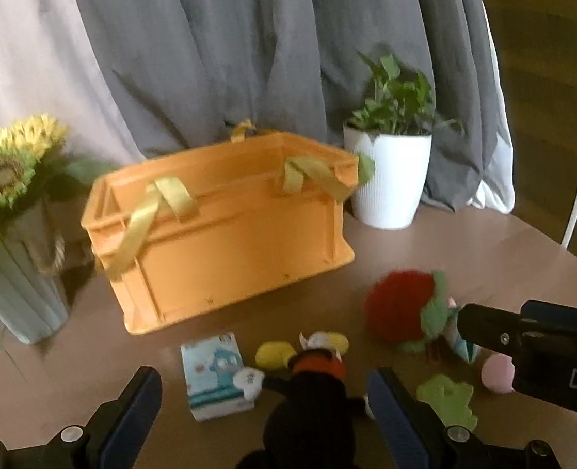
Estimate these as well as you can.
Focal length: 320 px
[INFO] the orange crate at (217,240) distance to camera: 30.8 cm
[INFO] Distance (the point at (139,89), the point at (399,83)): 37.4 cm
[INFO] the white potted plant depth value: 42.5 cm
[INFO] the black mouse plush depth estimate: 17.0 cm
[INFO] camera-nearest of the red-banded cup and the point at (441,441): not in view
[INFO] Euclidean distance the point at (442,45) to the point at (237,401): 58.9 cm
